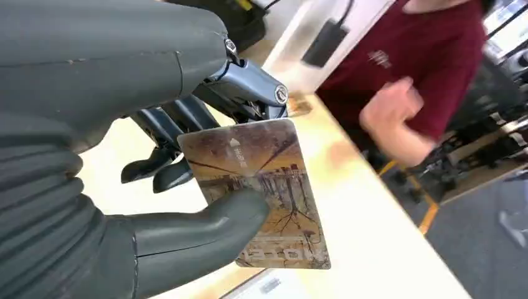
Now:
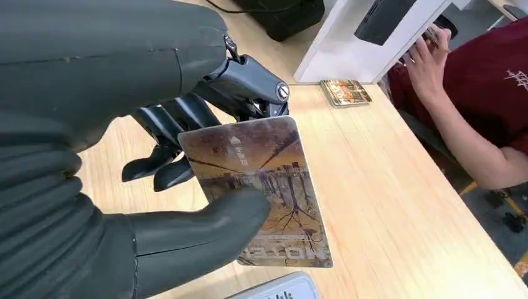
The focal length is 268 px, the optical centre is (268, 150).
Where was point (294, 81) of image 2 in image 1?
hidden
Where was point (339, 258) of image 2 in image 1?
hidden
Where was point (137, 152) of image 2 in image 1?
hidden
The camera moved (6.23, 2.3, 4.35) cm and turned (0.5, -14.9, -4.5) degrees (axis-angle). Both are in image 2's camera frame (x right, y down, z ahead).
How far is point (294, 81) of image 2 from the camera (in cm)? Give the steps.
Match in image 1: hidden, so can't triangulate
Estimated depth ≈ 47.8 cm
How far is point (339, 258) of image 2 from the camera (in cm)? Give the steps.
Match in image 1: hidden, so can't triangulate
Estimated depth ≈ 32.5 cm
